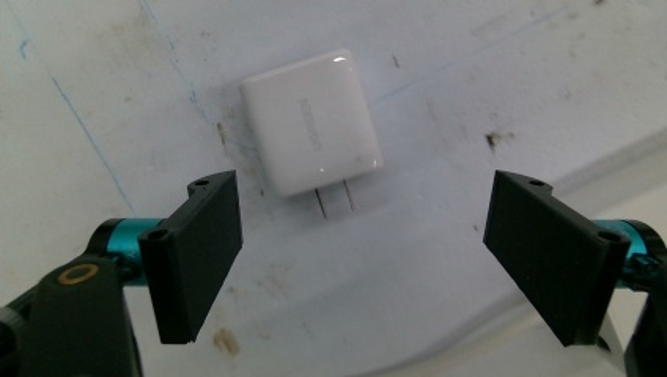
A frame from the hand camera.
Pixel (631, 87) — depth (metres)? Roughly is fine.
=> 0.16 m.
What is the distance between the white charger block at pixel (312, 123) and pixel (279, 252), measured point to point (metres)? Roughly is fine.
=> 0.06 m.
Work out which of pixel (293, 344) and pixel (180, 321) is closer to the camera.
=> Pixel (180, 321).
If I'm looking through this camera, how far away is the white charger block at pixel (312, 123) (metres)? Roughly is fine.
=> 0.15 m.
Given 0.3 m, is pixel (508, 60) nearer the camera than that? Answer yes or no.
=> Yes.
Estimate how far from the lens pixel (279, 252) is. [metres] Roughly is fine.
=> 0.17 m.
What is the Euclidean distance between pixel (293, 344) and pixel (63, 253) (metres)? Roughly is fine.
=> 0.12 m.
Depth reading at pixel (612, 102) (metres)? Roughly is fine.
=> 0.16 m.
